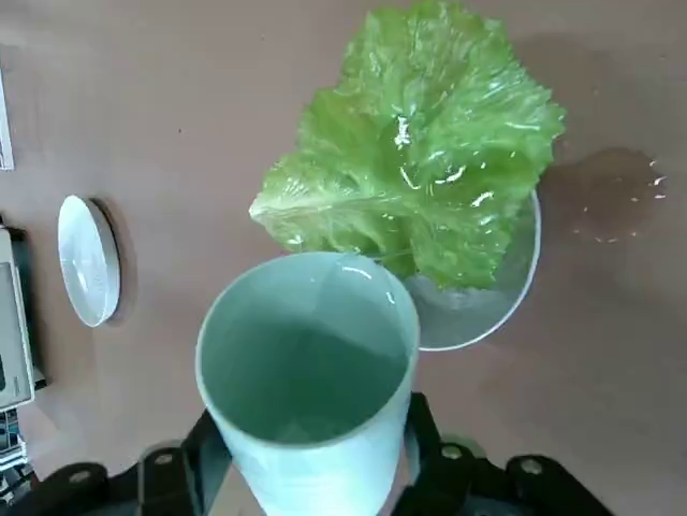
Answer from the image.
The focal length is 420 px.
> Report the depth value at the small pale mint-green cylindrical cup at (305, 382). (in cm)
about 17.0 cm
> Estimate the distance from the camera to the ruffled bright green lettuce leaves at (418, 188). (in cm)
about 19.0 cm
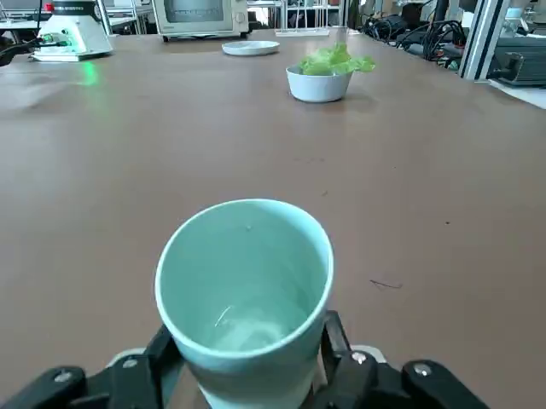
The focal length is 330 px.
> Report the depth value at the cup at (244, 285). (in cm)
about 16.6 cm
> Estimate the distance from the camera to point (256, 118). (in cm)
about 51.2 cm
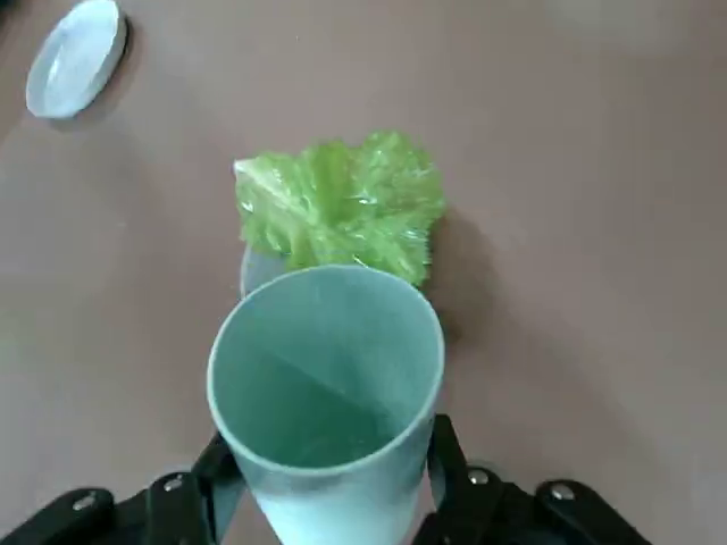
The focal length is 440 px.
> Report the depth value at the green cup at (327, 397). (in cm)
about 17.0 cm
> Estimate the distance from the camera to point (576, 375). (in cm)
about 24.8 cm
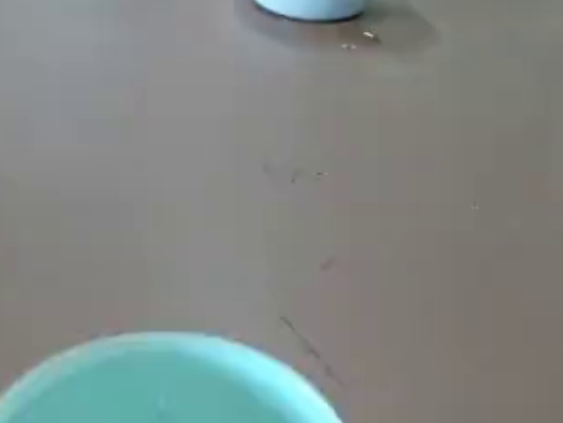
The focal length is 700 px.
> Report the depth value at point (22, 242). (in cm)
about 30.7 cm
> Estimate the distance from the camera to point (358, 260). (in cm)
about 32.6 cm
